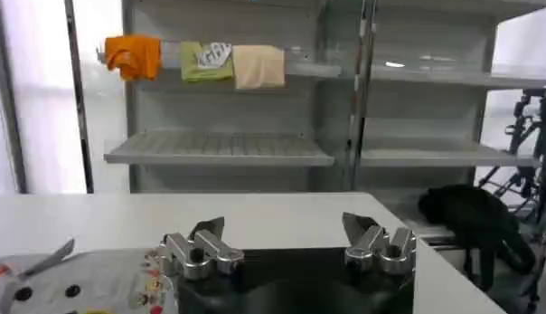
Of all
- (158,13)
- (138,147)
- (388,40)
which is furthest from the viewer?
(388,40)

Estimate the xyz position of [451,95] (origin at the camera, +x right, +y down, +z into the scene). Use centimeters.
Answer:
(100.0, -34.3, 164.9)

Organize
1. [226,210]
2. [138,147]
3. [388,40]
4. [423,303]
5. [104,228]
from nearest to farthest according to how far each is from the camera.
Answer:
1. [423,303]
2. [104,228]
3. [226,210]
4. [138,147]
5. [388,40]

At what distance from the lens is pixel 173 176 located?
5.084ft

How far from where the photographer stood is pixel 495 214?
1240mm

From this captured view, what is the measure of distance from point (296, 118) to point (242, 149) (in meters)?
0.412

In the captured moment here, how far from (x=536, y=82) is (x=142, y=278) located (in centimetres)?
176.8

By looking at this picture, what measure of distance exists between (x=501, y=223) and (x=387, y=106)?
76.0 cm

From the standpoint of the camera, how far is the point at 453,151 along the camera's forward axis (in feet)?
4.861

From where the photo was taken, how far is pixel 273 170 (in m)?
1.593

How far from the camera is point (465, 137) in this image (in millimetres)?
1724

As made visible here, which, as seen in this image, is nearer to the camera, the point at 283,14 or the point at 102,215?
the point at 102,215

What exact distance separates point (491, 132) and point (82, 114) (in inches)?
81.60

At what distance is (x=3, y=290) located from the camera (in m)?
0.287

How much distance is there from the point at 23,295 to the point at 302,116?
1390mm

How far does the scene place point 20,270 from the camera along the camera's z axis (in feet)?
1.068

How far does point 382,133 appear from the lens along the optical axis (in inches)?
65.43

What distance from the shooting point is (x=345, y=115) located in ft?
3.842

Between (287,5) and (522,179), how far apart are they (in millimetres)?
1664

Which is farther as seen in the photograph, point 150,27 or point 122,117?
point 122,117

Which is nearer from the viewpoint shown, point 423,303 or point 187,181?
point 423,303

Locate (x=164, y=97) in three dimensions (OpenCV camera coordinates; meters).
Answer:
(-0.534, -0.292, 1.477)

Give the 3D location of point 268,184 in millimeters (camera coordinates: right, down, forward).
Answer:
(-21, 146, 1612)
